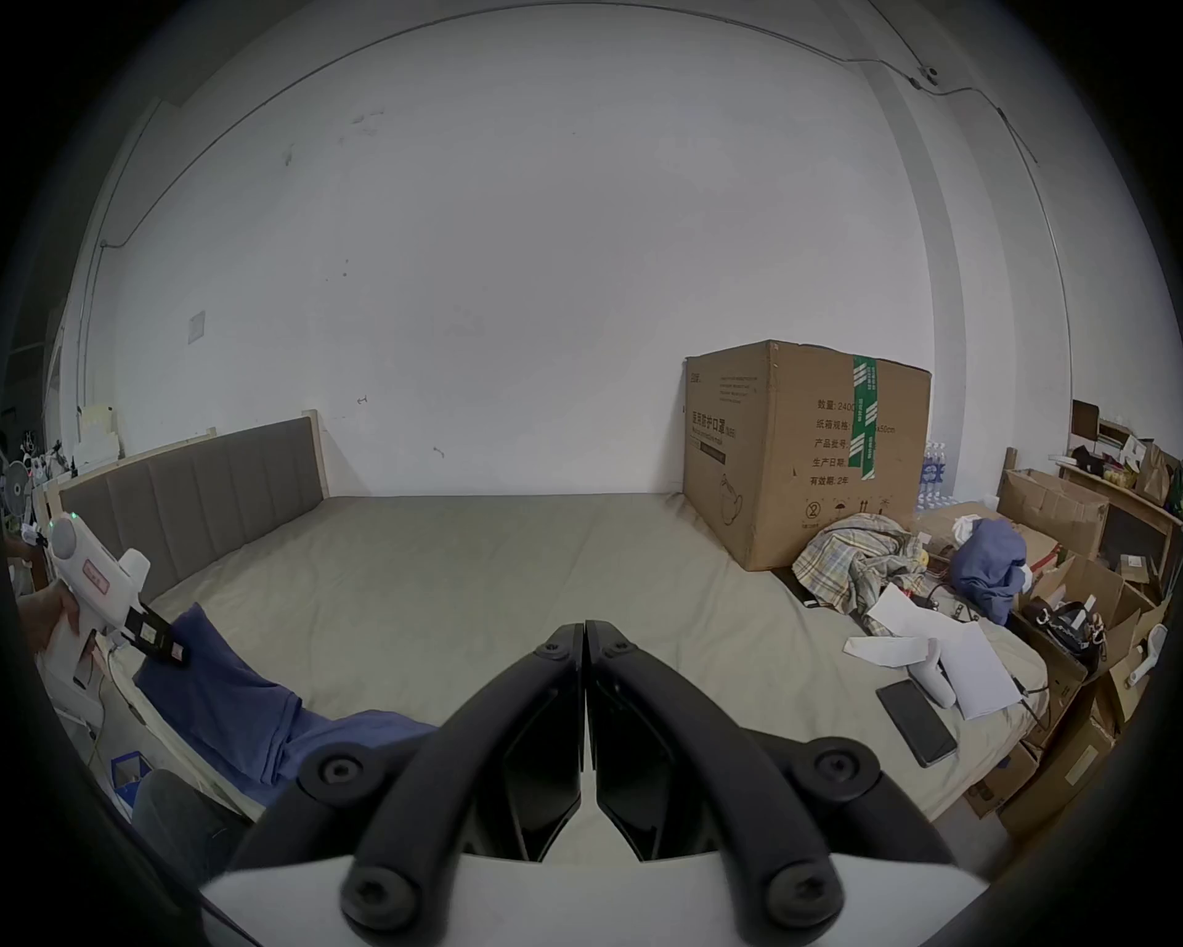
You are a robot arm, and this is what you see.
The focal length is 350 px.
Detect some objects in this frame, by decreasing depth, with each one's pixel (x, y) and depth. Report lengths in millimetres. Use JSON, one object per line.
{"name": "large cardboard box", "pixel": [785, 442], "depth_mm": 641}
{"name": "plaid shirt", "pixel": [846, 566], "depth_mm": 543}

